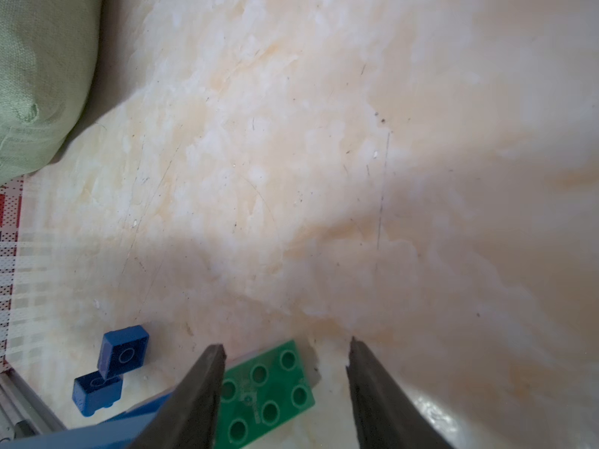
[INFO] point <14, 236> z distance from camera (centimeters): 52.7
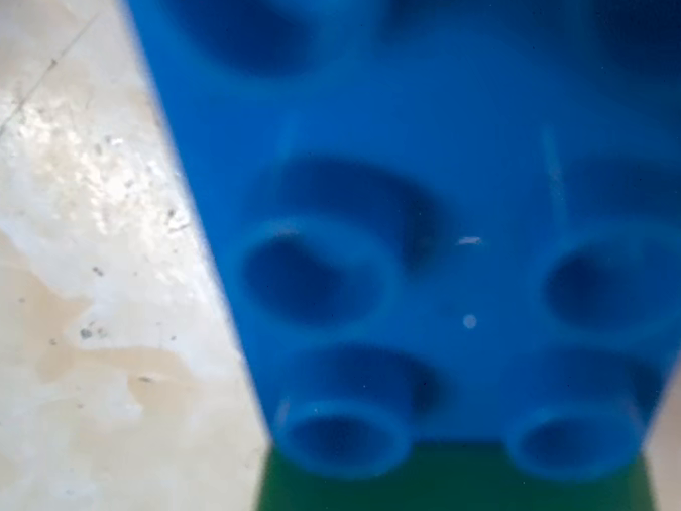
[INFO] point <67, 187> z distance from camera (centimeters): 14.0
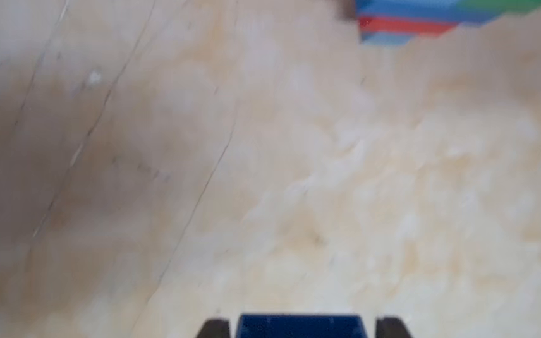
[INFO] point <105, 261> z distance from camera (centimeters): 18.7
